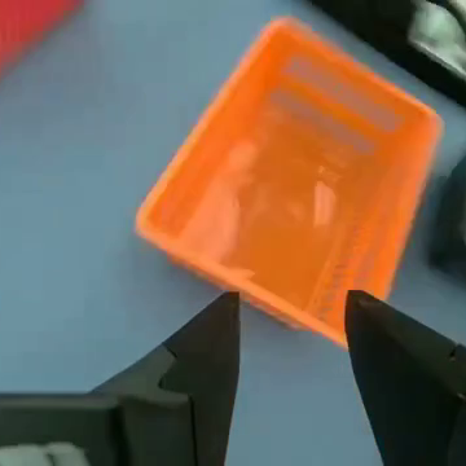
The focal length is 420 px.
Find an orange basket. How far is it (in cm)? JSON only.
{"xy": [280, 206], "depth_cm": 25.2}
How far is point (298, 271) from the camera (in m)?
0.240
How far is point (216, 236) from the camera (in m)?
0.234
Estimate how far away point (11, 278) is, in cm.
19.8
